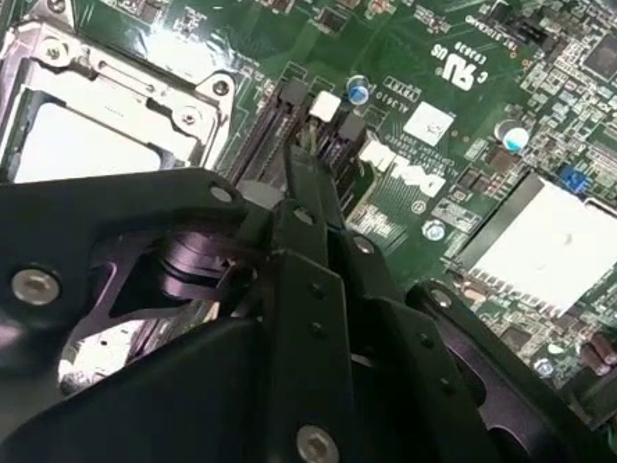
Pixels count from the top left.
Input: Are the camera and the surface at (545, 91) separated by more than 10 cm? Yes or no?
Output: Yes.
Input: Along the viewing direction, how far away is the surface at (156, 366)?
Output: 7.4 cm.
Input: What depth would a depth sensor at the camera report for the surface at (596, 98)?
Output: 18.4 cm.
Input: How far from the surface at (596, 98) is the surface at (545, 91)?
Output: 1.7 cm.
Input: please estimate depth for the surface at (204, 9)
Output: 16.2 cm.
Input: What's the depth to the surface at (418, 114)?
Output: 18.4 cm.
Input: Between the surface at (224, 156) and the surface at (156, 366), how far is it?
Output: 12.2 cm.
